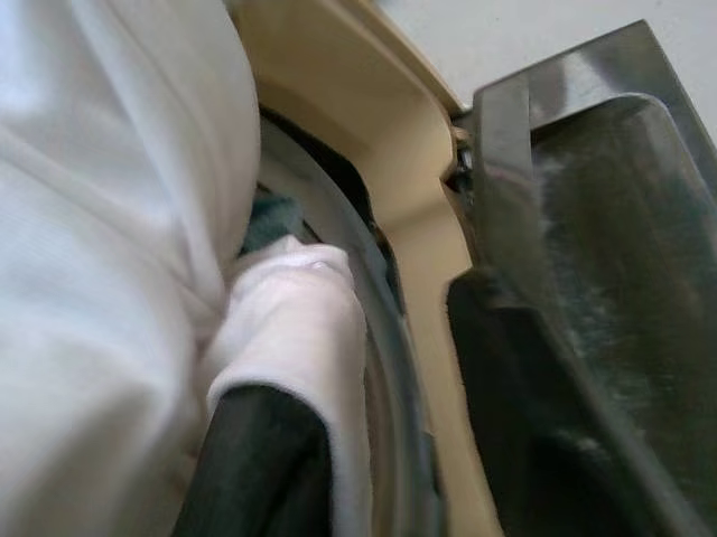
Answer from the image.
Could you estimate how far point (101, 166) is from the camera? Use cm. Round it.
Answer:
It's 9 cm away.
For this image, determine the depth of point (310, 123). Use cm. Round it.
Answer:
The depth is 36 cm.
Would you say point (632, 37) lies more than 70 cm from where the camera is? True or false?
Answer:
false
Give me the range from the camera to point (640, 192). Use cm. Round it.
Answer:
31 cm or so.
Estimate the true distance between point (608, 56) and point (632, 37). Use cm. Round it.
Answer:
Roughly 2 cm.
